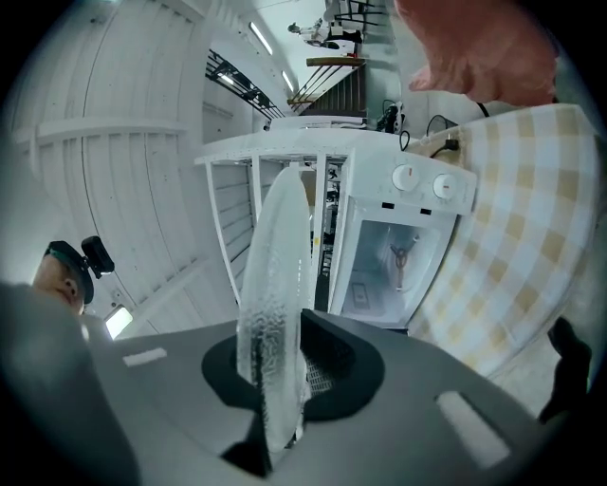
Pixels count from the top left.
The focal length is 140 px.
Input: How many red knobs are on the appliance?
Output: None are red; its two knobs are white.
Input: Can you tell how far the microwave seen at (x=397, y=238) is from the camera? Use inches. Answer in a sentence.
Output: From where the picture was taken, the microwave seen at (x=397, y=238) is about 16.9 inches away.
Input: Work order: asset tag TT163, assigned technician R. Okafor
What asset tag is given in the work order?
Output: The asset tag is TT163.
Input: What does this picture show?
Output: A fisheye view from a gripper shows a clear textured object in front of a white appliance, with a checkered cloth, white paneling and a person wearing a cap nearby.
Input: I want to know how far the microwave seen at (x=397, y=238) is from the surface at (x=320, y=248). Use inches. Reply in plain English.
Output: Straight-line distance, the microwave seen at (x=397, y=238) to the surface at (x=320, y=248): 24.9 inches.
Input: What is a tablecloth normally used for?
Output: It is used to cover and protect a table.
